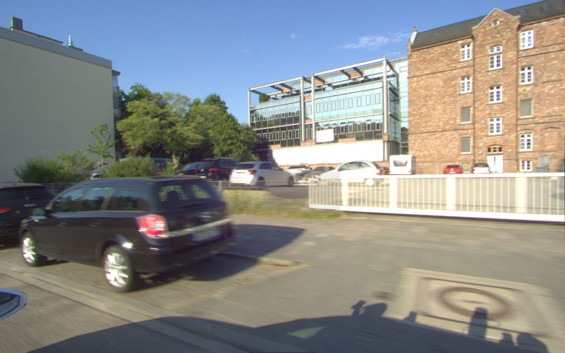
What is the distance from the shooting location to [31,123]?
30.7 metres

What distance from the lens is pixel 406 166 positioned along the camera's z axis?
31.8 meters

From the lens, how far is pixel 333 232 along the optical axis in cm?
657

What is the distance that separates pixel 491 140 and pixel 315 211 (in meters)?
37.1

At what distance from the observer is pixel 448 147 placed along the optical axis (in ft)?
126

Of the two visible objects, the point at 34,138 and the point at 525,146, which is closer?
the point at 34,138

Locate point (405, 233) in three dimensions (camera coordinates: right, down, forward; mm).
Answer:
(2613, 1066, 6183)

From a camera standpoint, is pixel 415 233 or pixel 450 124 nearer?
pixel 415 233

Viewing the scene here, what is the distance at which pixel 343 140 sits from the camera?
152 feet

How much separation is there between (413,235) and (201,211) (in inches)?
175

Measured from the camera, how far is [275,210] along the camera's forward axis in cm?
953

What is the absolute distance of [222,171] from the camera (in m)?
15.6

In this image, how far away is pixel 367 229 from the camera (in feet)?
22.1

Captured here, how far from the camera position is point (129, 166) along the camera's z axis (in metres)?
15.4

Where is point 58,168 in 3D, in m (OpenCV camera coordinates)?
(-16.54, -0.94, 21.28)

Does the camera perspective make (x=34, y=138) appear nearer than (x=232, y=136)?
Yes

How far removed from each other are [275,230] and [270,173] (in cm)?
822

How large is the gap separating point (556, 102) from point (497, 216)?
37916 millimetres

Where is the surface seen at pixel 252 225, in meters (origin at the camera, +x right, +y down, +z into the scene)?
(-0.83, 1.14, 7.87)

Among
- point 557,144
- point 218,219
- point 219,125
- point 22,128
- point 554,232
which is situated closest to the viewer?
point 218,219

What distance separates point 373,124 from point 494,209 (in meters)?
37.4

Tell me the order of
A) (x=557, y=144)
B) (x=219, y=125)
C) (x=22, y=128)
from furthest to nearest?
1. (x=219, y=125)
2. (x=557, y=144)
3. (x=22, y=128)

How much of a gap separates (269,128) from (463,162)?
31349 millimetres
